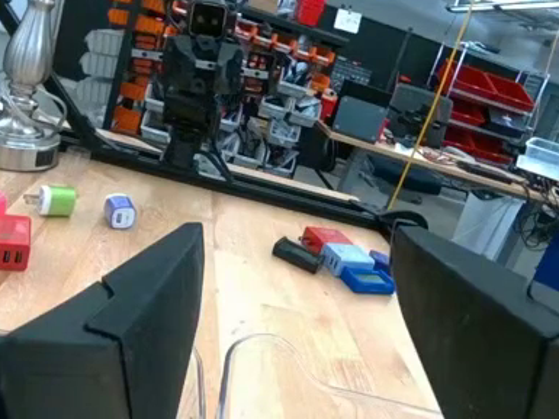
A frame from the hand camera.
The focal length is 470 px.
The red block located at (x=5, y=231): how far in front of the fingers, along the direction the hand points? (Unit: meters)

0.254 meters in the pointing direction.

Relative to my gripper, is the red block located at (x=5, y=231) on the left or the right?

Left, I think.

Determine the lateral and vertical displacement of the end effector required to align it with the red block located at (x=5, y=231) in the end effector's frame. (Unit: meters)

Shift 0.220 meters left and 0.141 meters down.

